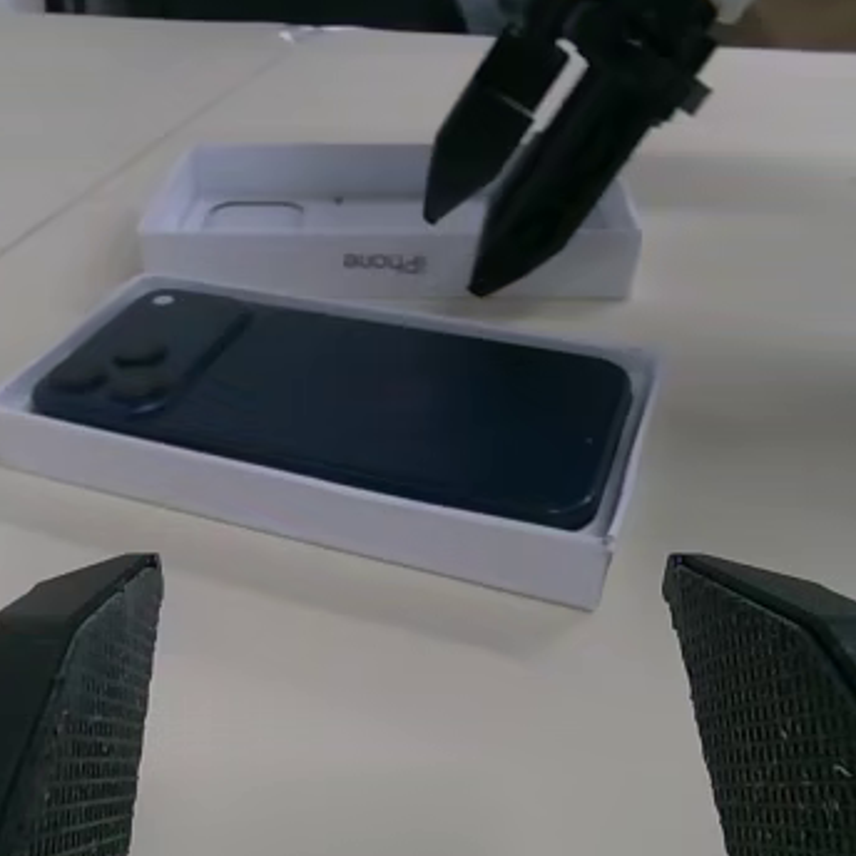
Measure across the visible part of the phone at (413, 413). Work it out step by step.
Actual span ≈ 15.5 cm
Edge pixels: (71, 353), (615, 449)
Span in pixels = √((615 - 71)² + (449 - 353)²) = 552 px
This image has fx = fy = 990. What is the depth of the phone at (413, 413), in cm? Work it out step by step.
Distance = focal length × actual span / span in pixels = 990 × 15.5 / 552 = 27.8 cm
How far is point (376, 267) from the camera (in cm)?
35.9
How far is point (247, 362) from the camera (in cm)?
28.3
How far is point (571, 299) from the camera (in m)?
0.354
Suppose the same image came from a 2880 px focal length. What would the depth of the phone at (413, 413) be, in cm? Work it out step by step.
Distance = focal length × actual span / span in pixels = 2880 × 15.5 / 552 = 80.9 cm
